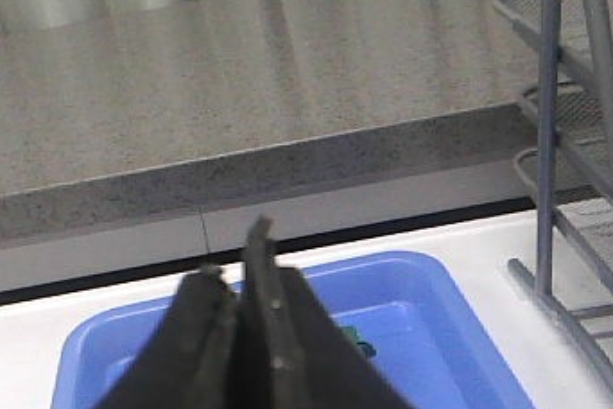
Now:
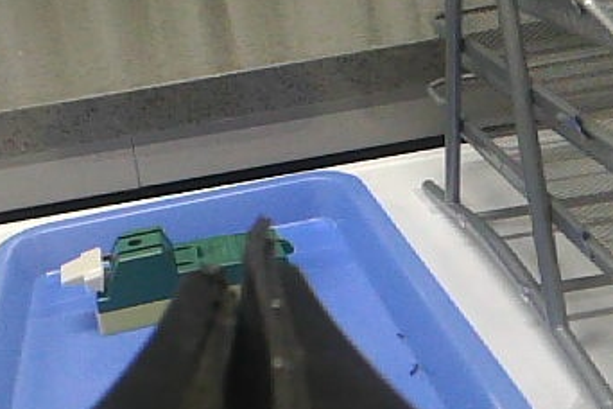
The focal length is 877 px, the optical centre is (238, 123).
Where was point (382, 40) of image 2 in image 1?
[461, 101]
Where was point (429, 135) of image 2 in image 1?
[510, 197]
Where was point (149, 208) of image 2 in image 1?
hidden
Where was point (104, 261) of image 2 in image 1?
hidden
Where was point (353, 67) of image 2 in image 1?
[430, 131]
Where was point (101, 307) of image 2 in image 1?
out of view
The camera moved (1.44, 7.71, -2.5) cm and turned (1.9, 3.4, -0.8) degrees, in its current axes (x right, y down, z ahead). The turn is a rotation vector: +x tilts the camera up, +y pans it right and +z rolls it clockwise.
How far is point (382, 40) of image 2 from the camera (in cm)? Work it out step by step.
In image 1: (461, 101)
Lens distortion: small
Without the rotation = (461, 101) rotated by (-1.9, -3.4, 0.8) degrees = (406, 133)
Disparity in y = 133 - 40 = 93 px
Pixels from centre = 133 - 123 = 10 px
Depth = (focal length * move down - pixels from centre * move ahead) / disparity = (877 * 7.71 - 10 * (-2.5)) / 93 = (6761.67 - (-25)) / 93 = 6786.67 / 93 = 73.0 cm
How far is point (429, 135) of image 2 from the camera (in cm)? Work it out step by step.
In image 1: (510, 197)
Lens distortion: small
Without the rotation = (510, 197) rotated by (-1.9, -3.4, 0.8) degrees = (453, 228)
Disparity in y = 228 - 135 = 93 px
Pixels from centre = 228 - 123 = 105 px
Depth = (focal length * move down - pixels from centre * move ahead) / disparity = (877 * 7.71 - 105 * (-2.5)) / 93 = (6761.67 - (-262.5)) / 93 = 7024.17 / 93 = 75.5 cm
